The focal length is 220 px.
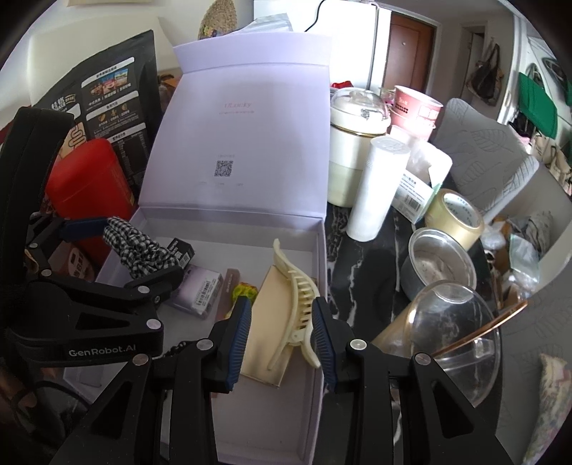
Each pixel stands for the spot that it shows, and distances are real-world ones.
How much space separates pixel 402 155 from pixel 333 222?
138 millimetres

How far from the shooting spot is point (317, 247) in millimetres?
218

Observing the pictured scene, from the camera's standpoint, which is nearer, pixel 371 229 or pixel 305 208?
pixel 305 208

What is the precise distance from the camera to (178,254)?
0.688ft

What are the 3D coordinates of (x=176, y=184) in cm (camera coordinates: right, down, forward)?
(-12.0, -6.8, 22.7)

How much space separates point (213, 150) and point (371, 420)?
26.1cm

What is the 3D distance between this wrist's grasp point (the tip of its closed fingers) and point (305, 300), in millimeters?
34

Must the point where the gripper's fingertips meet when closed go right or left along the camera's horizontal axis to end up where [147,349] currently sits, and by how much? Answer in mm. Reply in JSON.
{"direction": "left", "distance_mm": 63}

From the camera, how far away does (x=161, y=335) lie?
0.084 m

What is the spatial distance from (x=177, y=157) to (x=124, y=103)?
122mm

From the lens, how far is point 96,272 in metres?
0.219

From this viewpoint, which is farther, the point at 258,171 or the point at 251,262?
the point at 251,262

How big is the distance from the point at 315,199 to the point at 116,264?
0.229m

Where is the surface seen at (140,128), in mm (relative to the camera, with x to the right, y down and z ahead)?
(-190, -155, 222)

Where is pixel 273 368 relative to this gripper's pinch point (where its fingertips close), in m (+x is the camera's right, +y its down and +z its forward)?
(-0.007, 0.055, 0.014)

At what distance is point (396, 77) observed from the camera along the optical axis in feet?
7.642

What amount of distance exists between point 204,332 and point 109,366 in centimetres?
12.5

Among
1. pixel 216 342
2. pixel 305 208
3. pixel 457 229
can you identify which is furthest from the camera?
pixel 457 229

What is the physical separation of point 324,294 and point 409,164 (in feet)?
0.818

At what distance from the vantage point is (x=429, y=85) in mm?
2049

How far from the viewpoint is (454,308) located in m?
0.112

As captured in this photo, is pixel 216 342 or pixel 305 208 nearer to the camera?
pixel 216 342

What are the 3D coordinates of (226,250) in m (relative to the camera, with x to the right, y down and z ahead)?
(-0.065, 0.008, 0.257)

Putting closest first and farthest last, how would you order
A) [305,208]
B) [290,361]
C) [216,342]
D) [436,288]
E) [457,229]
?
[216,342] < [436,288] < [290,361] < [305,208] < [457,229]

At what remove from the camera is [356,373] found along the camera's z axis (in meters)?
0.062

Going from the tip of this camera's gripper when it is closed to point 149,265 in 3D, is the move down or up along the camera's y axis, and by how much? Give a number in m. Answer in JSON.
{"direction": "up", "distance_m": 0.022}

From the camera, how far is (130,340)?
0.072 metres
